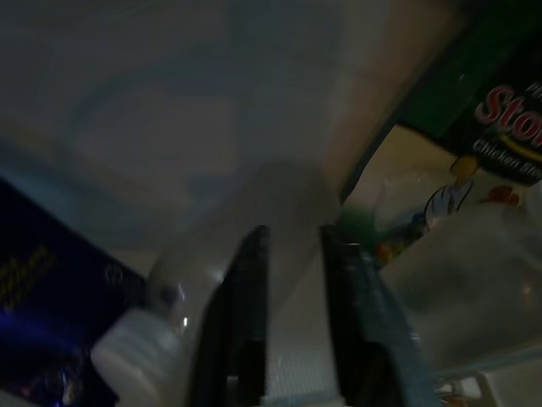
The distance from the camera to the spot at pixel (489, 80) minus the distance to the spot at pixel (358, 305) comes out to 0.080m.
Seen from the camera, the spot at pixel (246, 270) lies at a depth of 0.084m.
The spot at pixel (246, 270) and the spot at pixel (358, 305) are 0.028m apart.
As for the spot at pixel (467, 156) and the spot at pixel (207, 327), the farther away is the spot at pixel (467, 156).
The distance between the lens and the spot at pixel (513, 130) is 0.162m.
